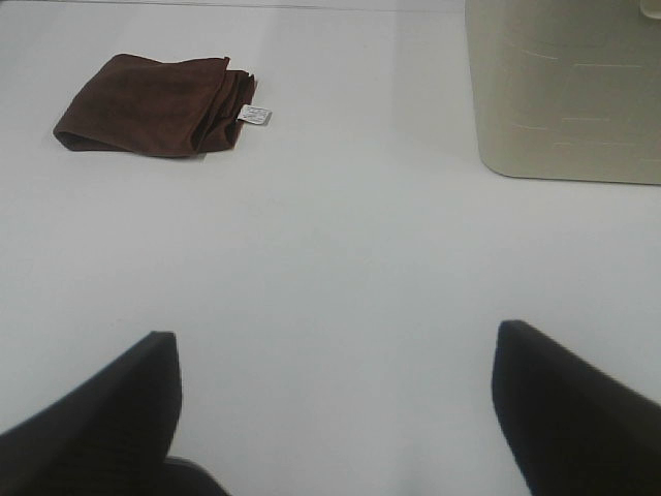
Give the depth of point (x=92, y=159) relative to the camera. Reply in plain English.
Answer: The depth is 50.3 cm.
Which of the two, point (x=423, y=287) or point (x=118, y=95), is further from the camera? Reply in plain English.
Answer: Point (x=118, y=95) is farther.
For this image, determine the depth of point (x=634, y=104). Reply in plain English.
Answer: 39.0 cm from the camera.
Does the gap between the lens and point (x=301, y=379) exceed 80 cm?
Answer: No.
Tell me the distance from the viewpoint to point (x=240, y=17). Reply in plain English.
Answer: 66.0 cm from the camera.
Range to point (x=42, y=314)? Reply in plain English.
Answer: That's 40.1 cm.
